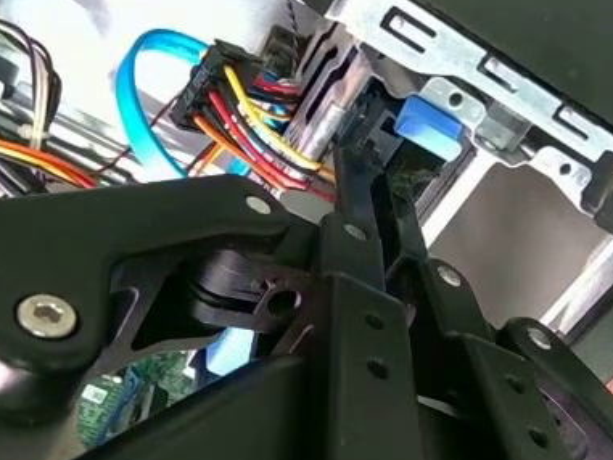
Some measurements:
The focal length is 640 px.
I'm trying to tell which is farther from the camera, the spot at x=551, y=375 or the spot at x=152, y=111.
It's the spot at x=152, y=111.
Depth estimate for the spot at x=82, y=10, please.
That's 293 mm.
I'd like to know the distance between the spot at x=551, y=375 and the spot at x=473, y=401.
24 mm
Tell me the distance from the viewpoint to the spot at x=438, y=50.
138 mm or so.
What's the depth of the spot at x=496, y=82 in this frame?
I'd estimate 142 mm.
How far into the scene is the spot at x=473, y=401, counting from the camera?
That's 92 mm.
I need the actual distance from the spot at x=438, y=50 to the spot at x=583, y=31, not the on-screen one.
Just about 30 mm.
